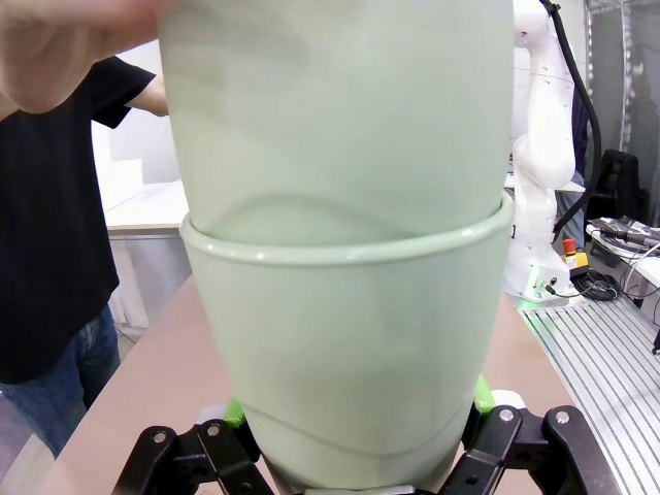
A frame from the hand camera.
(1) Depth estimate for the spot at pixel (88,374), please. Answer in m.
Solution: 0.624m.
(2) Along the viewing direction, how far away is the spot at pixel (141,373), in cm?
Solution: 44.5cm.
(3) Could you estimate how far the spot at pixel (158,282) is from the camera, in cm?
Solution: 216.8cm.
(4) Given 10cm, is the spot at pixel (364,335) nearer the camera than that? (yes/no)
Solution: Yes.
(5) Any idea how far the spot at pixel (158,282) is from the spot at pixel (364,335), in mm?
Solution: 2370mm.
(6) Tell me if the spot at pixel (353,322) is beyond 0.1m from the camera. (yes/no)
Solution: No.
